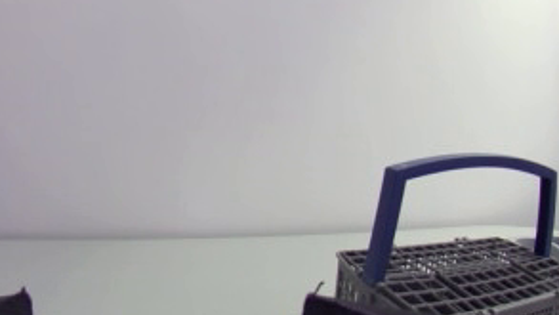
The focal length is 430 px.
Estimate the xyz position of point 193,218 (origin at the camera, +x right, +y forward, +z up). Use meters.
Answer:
(-0.159, 0.791, -0.114)

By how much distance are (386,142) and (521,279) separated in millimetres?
578

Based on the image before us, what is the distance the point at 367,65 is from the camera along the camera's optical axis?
0.853 meters

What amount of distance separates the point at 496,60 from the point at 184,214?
32.29 inches

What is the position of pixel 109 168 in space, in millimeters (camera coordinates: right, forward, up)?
(-303, 734, -19)

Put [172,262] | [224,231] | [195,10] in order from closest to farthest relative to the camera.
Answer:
1. [172,262]
2. [195,10]
3. [224,231]

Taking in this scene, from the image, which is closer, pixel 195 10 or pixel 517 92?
pixel 195 10

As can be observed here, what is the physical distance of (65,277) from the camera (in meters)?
0.549

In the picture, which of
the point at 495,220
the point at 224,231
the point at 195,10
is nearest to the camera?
the point at 195,10

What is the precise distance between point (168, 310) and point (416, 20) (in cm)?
75.6

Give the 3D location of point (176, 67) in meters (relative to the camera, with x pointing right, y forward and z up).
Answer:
(-0.179, 0.746, 0.162)

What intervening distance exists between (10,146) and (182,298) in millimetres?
443

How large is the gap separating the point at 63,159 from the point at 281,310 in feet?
1.556

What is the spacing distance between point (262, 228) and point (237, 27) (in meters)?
0.381

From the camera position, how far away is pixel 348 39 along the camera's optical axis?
835mm

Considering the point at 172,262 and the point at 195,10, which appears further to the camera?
the point at 195,10

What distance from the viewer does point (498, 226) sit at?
3.187ft

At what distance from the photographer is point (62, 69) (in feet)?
2.250

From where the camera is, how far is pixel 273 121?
2.660 feet

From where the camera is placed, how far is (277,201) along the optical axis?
0.834 m

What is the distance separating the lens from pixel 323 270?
659 mm

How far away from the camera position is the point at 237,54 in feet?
2.544

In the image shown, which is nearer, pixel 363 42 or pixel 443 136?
pixel 363 42
